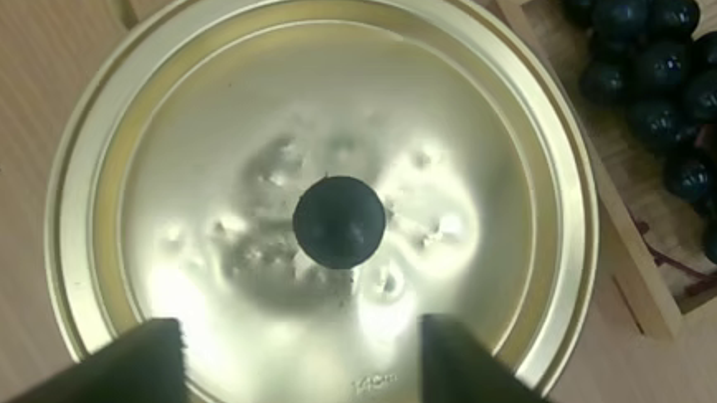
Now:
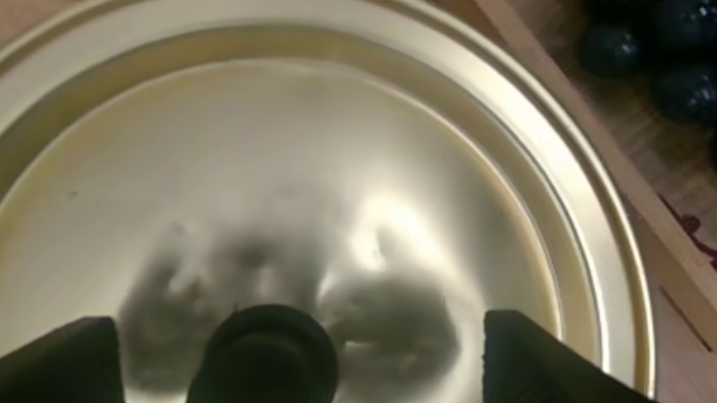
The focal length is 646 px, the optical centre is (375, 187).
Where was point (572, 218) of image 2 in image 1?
[555, 171]
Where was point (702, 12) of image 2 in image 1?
[670, 64]
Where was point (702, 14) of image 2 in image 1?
[670, 66]
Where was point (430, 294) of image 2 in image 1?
[453, 201]
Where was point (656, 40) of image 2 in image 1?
[636, 79]
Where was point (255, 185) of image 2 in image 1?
[351, 103]
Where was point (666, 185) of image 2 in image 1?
[628, 196]
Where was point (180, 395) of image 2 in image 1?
[275, 227]
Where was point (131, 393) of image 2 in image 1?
[242, 219]
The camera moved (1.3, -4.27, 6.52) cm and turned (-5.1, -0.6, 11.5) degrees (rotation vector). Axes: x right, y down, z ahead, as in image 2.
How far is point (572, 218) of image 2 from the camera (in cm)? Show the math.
Same point in image 1: (555, 171)
Lens distortion: small
With the camera's turn undone = (555, 171) rotated by (5.1, 0.6, -11.5) degrees = (551, 77)
Shift in y = 77 - 218 = -141 px
Pixels from centre = 77 - 187 = -110 px
Depth = (focal length · move down - pixels from centre · move ahead) / shift = (646 · (-4.27) - (-110) · 6.52) / (-141) = (-2758.42 - (-717.2)) / (-141) = -2041.22 / (-141) = 14.5 cm
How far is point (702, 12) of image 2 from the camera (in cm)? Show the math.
Same point in image 1: (670, 64)
Lens distortion: small
With the camera's turn undone = (670, 64) rotated by (5.1, 0.6, -11.5) degrees = (649, -57)
Shift in y = -57 - 12 = -69 px
Pixels from centre = -57 - 187 = -244 px
Depth = (focal length · move down - pixels from centre · move ahead) / shift = (646 · (-4.27) - (-244) · 6.52) / (-69) = (-2758.42 - (-1590.88)) / (-69) = -1167.54 / (-69) = 16.9 cm
